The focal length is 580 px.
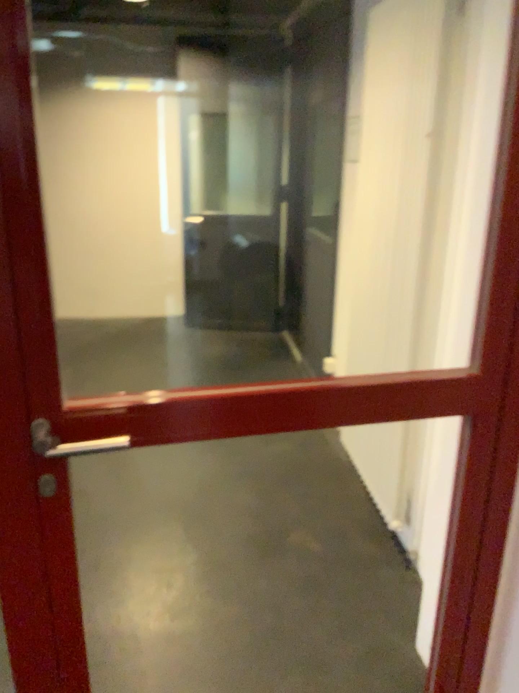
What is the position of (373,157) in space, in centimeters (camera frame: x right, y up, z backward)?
(45, 71, -227)

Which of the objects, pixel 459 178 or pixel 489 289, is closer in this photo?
pixel 489 289

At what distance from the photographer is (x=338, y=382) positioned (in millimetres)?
1171

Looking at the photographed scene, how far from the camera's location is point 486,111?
1605mm

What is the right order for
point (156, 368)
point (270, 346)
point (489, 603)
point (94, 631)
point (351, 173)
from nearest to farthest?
1. point (489, 603)
2. point (94, 631)
3. point (351, 173)
4. point (156, 368)
5. point (270, 346)

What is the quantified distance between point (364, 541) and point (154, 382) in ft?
6.68

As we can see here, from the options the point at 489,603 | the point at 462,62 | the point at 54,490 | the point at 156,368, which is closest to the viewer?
the point at 54,490

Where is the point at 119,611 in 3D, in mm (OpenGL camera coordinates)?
(-490, -958, -2053)

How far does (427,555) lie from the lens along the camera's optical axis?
6.33ft

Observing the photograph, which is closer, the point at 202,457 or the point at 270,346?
the point at 202,457

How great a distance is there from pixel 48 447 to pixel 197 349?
381cm

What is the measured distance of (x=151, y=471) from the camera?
299 cm

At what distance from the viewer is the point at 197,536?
2.47m

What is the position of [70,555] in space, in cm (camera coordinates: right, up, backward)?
(-38, -44, -118)

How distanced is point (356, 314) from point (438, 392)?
1.27 metres

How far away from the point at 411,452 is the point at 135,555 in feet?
3.83

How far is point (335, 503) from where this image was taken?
2.73 meters

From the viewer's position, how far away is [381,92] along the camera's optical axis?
2166 mm

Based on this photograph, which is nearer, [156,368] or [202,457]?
[202,457]

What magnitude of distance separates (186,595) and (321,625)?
50cm

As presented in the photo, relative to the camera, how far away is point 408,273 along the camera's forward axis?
223 cm

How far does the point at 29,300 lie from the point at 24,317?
0.03m

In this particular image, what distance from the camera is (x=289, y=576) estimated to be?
2246mm
